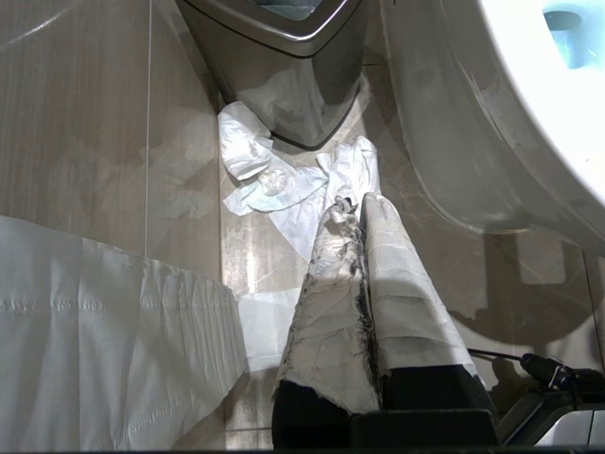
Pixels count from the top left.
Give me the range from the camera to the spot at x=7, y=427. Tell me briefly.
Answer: I'd say 0.110 m.
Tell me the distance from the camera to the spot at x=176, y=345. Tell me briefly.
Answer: That's 0.250 m.
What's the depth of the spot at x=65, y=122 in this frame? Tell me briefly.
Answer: 0.318 m or so.
